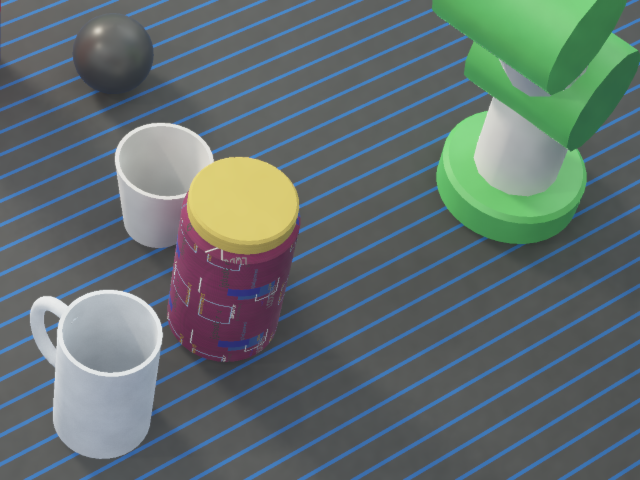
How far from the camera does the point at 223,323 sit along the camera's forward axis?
130.0cm

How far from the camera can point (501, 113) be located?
139.2 cm

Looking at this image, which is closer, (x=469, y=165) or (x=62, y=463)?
(x=62, y=463)

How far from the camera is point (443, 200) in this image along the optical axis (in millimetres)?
1468

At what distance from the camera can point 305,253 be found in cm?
142.0

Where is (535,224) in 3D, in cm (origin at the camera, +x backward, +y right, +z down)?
(-143.5, 17.4, -1.2)

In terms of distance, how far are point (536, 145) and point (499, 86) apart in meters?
0.066

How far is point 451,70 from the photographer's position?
1.566 m

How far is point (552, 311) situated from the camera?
4.666ft

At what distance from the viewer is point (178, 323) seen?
1.330 meters

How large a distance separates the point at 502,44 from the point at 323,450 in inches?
13.01

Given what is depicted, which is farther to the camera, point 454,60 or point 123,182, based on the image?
point 454,60

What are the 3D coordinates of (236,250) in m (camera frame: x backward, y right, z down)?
(-1.235, -0.058, 0.007)

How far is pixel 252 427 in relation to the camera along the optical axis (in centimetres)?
131.6

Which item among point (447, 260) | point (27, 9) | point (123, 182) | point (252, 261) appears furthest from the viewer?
point (27, 9)

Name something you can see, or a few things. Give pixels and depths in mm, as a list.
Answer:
- mug [107,345]: 1287 mm
- cup [160,173]: 1412 mm

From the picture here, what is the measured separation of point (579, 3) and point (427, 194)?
0.338m

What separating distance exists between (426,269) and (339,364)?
0.121 meters
